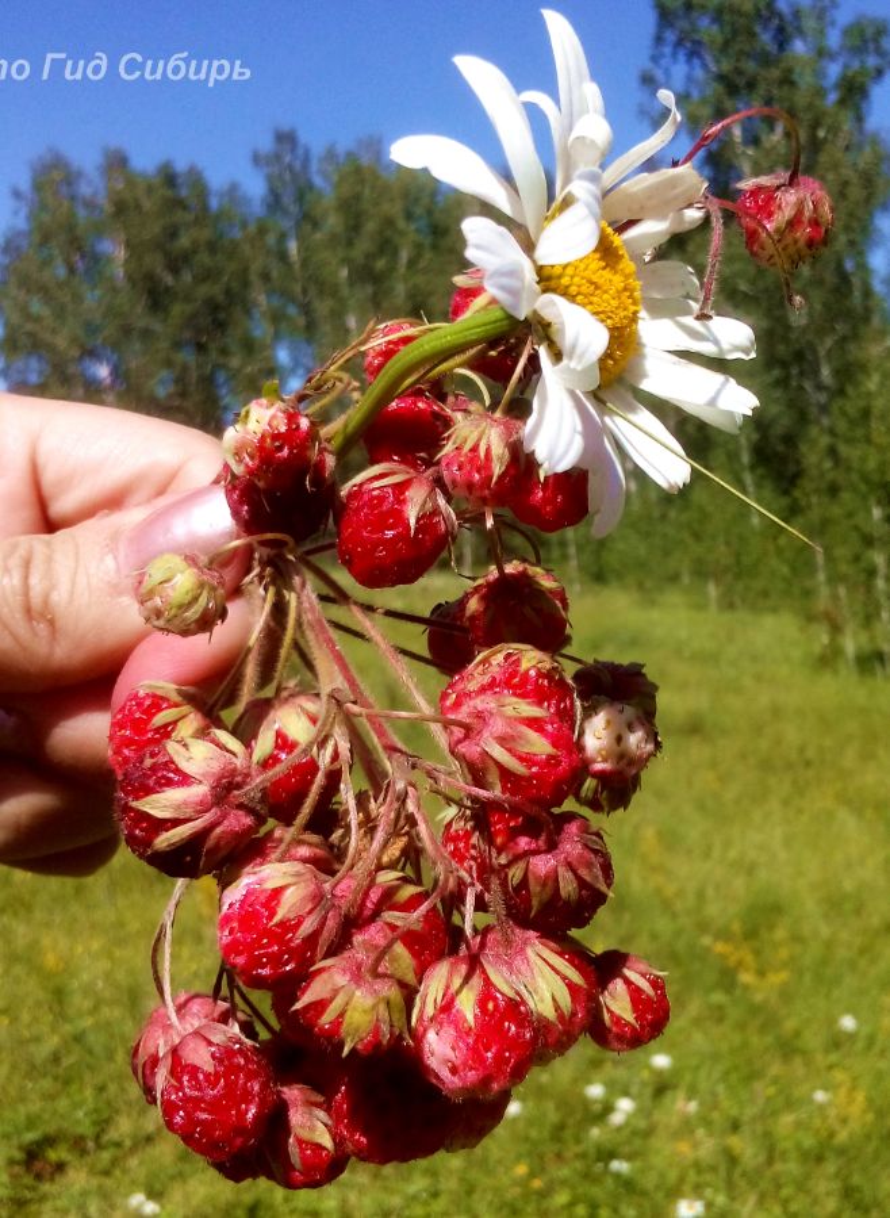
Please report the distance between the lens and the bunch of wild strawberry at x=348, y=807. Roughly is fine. Approx. 21cm.
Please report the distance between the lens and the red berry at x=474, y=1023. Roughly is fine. Approx. 20cm.
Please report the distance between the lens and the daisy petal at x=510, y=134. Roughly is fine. Approx. 20cm.
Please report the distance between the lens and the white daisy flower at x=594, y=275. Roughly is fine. Approx. 21cm.
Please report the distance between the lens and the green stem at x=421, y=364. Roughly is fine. Approx. 20cm.
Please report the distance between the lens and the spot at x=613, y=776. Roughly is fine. Approx. 22cm.
